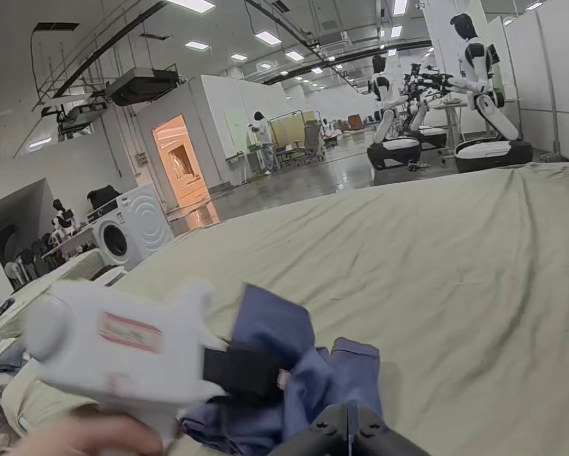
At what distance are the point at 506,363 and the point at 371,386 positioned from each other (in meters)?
0.154

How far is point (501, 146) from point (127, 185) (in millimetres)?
8315

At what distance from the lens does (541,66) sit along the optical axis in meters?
2.209

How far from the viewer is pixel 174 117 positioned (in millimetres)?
7561

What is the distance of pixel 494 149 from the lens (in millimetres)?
2063

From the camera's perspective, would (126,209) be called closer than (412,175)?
Yes

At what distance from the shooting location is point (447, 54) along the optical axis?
4.716 meters

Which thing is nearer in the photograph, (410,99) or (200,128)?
(410,99)

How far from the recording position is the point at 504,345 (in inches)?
9.81

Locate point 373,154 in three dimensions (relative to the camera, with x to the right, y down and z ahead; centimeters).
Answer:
(117.1, -104.1, 392.0)

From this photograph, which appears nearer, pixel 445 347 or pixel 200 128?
pixel 445 347

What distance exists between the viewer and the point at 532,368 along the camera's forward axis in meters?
0.204

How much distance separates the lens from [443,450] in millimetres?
177

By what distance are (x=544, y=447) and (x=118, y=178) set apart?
29.433 ft

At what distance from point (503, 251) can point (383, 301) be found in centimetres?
24.6

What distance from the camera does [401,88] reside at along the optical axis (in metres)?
3.973

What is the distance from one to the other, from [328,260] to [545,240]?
0.441 meters

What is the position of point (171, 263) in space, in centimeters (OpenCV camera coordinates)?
(-42.4, 11.6, 107.5)

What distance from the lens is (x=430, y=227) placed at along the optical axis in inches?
23.98

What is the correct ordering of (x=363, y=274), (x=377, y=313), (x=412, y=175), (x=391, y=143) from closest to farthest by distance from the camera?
(x=377, y=313) → (x=363, y=274) → (x=412, y=175) → (x=391, y=143)

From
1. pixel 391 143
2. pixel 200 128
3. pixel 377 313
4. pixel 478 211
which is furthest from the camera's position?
pixel 200 128

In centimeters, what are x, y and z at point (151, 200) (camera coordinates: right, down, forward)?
(-144.4, -33.8, 308.6)

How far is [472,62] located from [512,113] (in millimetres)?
2274
